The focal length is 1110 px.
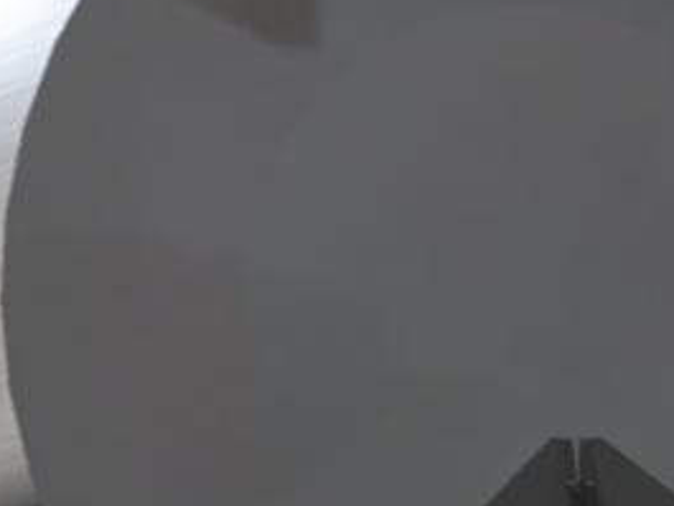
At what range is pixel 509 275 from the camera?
240 mm

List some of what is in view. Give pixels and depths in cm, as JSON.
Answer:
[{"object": "plate", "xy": [560, 230], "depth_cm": 23.5}]

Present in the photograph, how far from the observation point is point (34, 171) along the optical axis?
0.863 feet

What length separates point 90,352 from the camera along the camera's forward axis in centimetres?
26.7

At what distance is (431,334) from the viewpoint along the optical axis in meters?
0.25

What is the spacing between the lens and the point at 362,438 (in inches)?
10.06

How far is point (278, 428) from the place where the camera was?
264 millimetres
